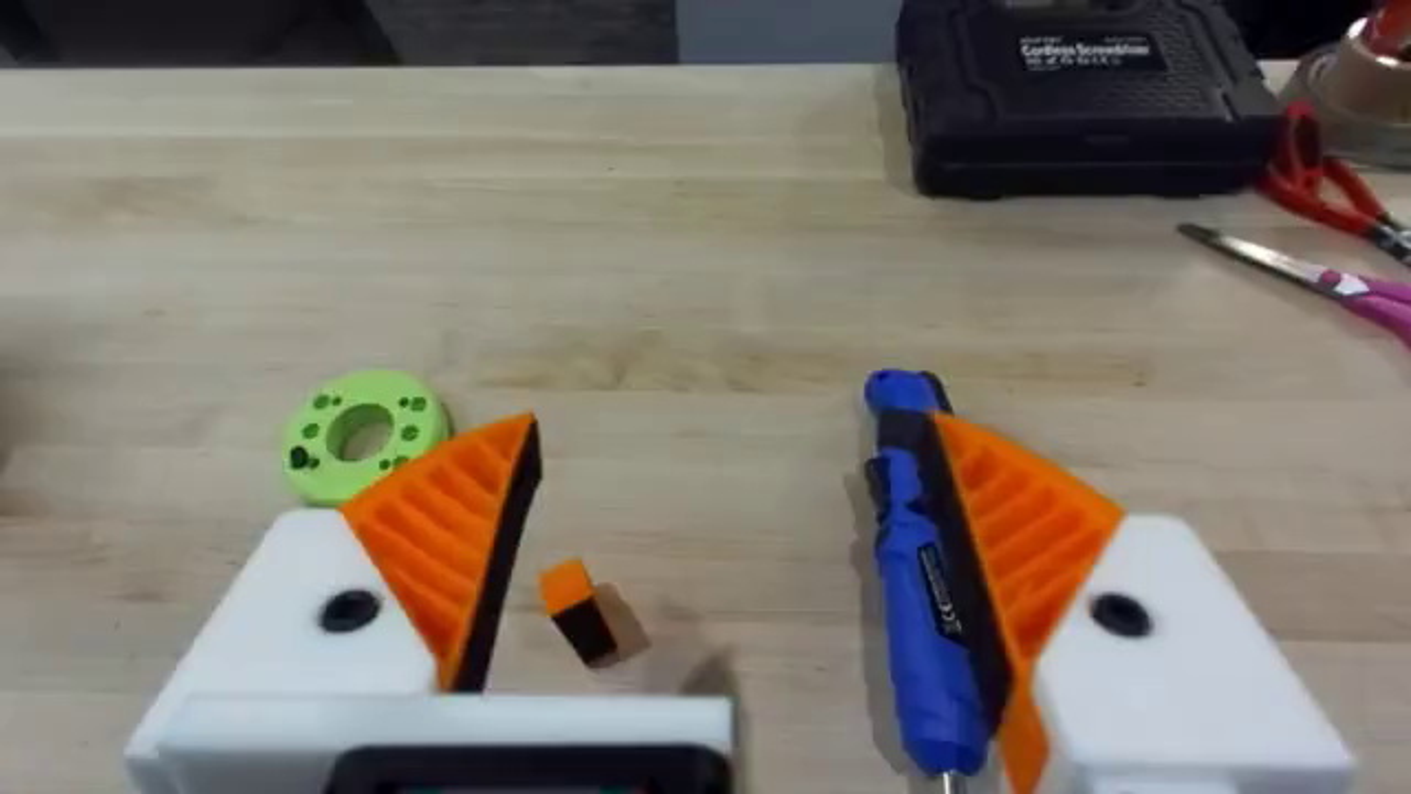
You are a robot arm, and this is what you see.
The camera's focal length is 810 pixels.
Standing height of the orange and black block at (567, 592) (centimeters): 9
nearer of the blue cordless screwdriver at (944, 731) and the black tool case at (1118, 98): blue cordless screwdriver
